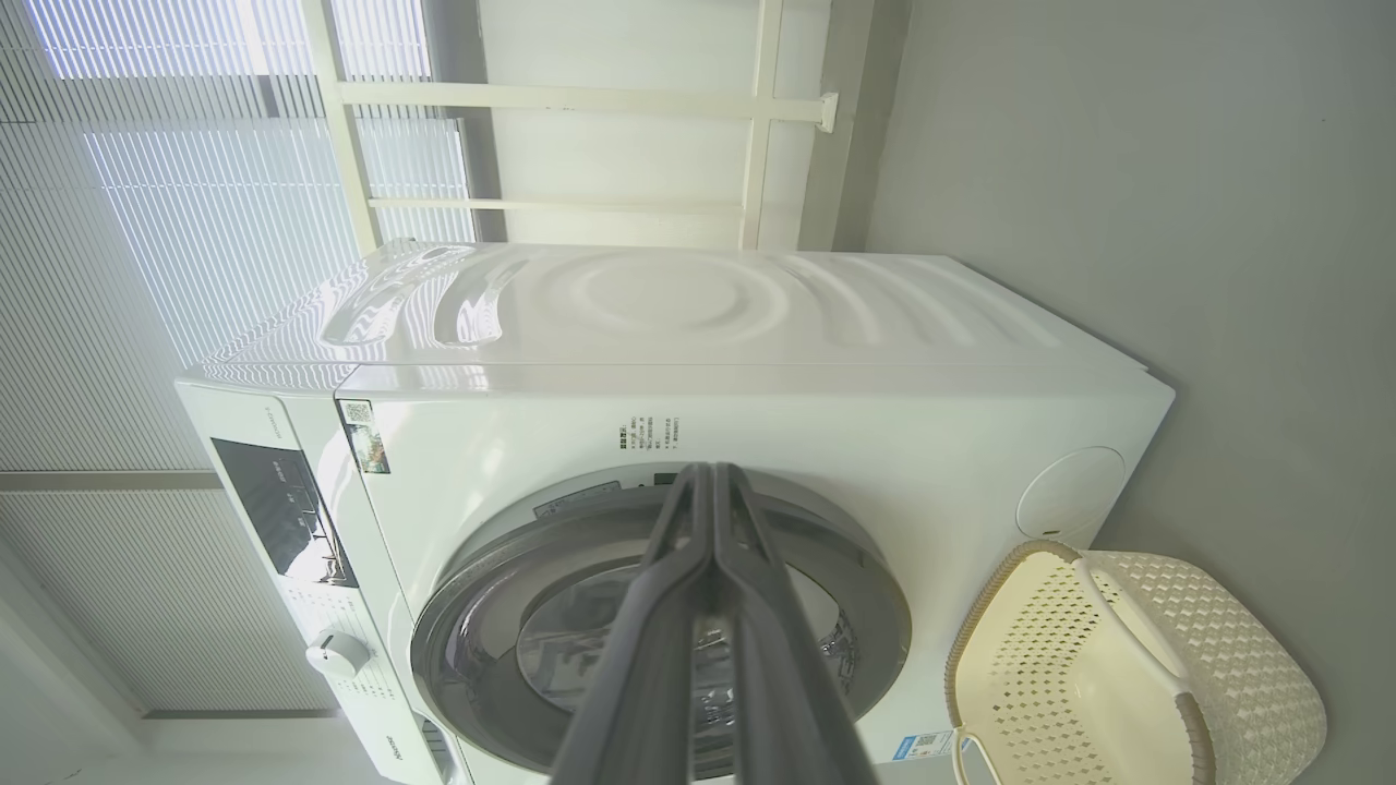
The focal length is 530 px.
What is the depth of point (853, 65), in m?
1.030
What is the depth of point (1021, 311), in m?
0.607
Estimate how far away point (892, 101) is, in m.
1.012
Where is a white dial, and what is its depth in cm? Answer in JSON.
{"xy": [336, 653], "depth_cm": 51.9}
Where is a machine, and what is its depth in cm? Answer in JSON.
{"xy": [762, 403], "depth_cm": 41.7}
